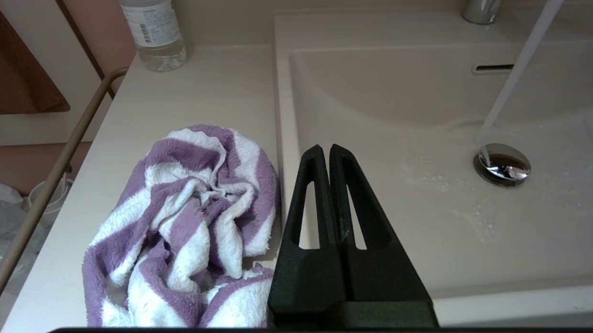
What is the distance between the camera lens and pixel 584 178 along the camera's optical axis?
398 millimetres

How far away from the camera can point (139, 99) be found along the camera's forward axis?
17.76 inches

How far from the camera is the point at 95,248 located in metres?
0.219

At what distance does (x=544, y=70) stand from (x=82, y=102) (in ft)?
2.650

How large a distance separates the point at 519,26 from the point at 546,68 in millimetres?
79

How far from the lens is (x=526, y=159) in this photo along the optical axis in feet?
1.359

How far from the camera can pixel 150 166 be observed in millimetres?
275

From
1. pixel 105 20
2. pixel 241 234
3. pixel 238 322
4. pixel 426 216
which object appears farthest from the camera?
pixel 105 20

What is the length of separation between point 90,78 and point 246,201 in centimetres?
52.8

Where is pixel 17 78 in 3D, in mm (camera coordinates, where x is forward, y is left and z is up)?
(544, 485, 154)

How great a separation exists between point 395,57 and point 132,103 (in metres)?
0.377

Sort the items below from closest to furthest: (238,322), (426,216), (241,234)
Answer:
(238,322) < (241,234) < (426,216)

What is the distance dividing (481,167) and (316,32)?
0.298m

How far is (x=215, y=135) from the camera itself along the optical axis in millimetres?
313

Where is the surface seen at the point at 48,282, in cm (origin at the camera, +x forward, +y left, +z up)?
(26.8, 21.5, -10.0)

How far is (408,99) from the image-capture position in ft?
1.518

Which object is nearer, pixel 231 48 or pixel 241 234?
pixel 241 234

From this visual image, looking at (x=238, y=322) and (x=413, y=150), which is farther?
(x=413, y=150)

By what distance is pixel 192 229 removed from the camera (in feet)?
0.715

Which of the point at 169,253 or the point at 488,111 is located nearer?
the point at 169,253

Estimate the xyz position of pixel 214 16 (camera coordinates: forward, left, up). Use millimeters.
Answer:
(504, 132, 243)

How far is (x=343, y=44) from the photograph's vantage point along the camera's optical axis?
0.435 meters

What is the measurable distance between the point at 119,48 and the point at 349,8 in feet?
1.332
